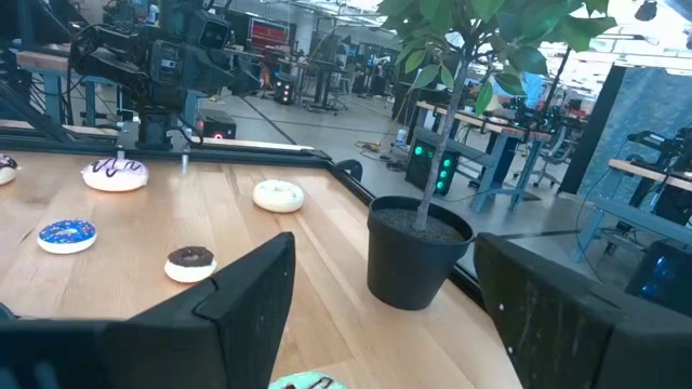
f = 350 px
> What forward distance along the gripper's axis separates the fingertips from the mini donut at column 190, row 264? I need it in millimetres.
222
> Give me the in-plane correction for aiming the gripper at the mini donut at column 190, row 264. I need it in millimetres. Use signs: + is right and down.
-174, +142
